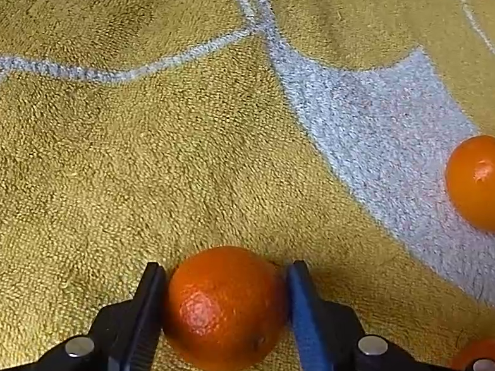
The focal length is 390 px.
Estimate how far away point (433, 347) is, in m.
0.131
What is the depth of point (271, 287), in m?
0.105
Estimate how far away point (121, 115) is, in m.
0.150
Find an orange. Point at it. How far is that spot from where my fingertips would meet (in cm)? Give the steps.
Where the fingertips would meet: pixel (224, 273), depth ≈ 13.1 cm
Orange: pixel (227, 313), depth ≈ 9.9 cm
Forward = object depth − fingertip depth = 9.9 − 13.1 = -3.2 cm
Right of the fingertips ≈ 0.1 cm
Down from the fingertips ≈ 0.3 cm
Straight-line distance = √(forward² + right² + down²) = √((-3.2)² + 0.1² + 0.3²) = 3.2 cm
